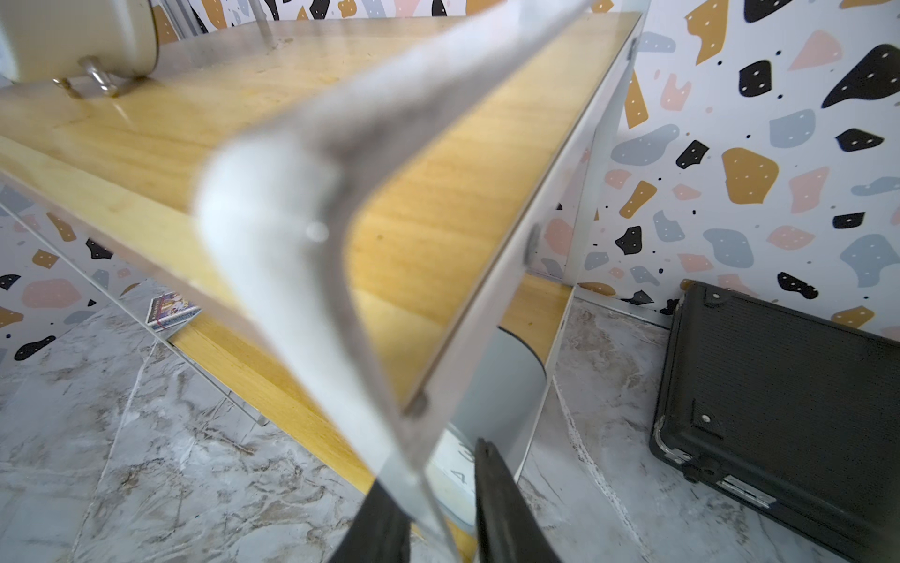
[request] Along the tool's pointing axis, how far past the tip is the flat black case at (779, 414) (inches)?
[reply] around 5.6 inches
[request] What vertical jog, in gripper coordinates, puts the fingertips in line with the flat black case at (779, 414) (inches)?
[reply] down: 5.4 inches
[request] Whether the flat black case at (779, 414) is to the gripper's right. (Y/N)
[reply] Y
